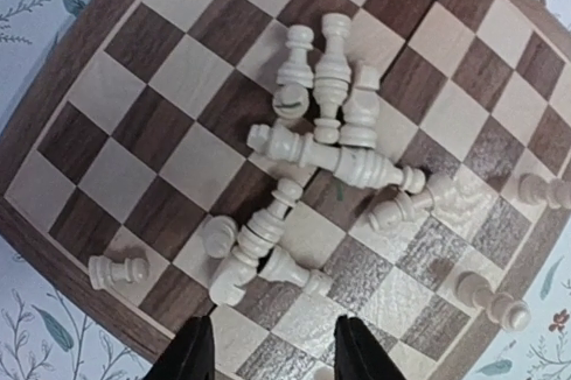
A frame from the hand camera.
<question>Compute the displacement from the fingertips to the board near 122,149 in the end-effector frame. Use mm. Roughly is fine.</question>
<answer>72 millimeters to the left, 3 millimeters up, 96 millimeters forward</answer>
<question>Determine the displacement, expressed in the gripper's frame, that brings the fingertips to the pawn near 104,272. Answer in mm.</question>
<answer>77 millimeters to the left, 40 millimeters down, 57 millimeters forward</answer>
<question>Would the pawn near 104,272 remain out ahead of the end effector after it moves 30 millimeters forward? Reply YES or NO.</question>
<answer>YES</answer>
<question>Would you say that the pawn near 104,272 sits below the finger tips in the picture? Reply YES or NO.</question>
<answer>NO</answer>
